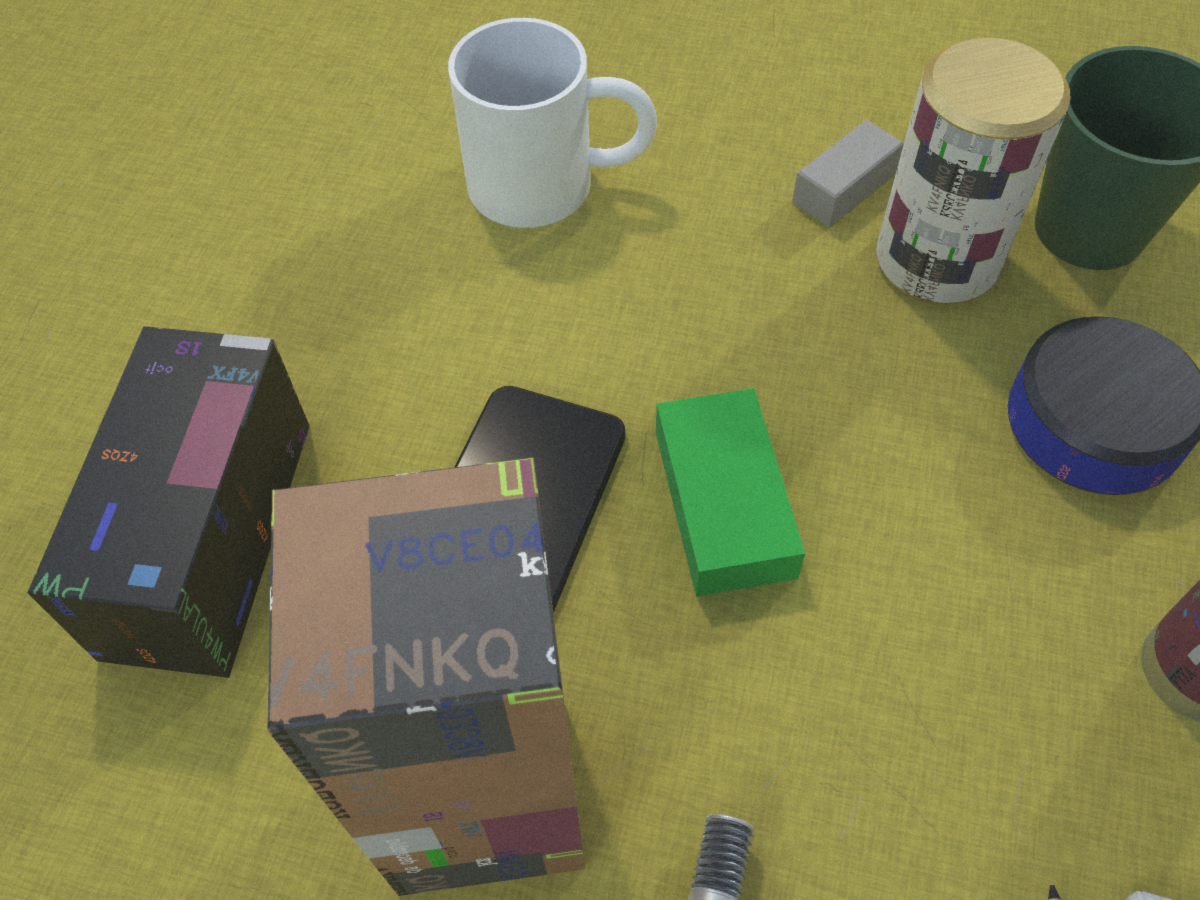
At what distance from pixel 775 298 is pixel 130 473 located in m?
0.330

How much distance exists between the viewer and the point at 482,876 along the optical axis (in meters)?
0.447

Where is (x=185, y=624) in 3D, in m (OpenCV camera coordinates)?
(-0.164, 0.069, 0.457)

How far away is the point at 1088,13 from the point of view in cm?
73.4

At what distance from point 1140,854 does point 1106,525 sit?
15.0 centimetres

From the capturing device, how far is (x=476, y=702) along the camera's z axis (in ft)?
0.957

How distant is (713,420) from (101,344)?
32.3 centimetres

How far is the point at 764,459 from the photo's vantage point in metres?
0.531

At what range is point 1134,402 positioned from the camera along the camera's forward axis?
0.533 m

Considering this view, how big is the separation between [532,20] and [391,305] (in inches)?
6.59

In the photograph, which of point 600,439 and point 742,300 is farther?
point 742,300

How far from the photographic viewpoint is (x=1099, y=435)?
524 mm

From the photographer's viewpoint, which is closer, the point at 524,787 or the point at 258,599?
the point at 524,787

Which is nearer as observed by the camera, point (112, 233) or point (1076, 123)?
point (1076, 123)

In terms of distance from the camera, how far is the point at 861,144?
0.640 metres

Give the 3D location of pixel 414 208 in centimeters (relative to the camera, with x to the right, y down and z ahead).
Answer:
(-10.5, -13.6, 65.4)

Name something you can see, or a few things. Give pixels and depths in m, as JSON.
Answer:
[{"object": "box", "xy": [425, 672], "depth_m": 0.295}, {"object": "cup", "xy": [1109, 184], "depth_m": 0.562}]

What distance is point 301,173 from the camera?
2.200ft
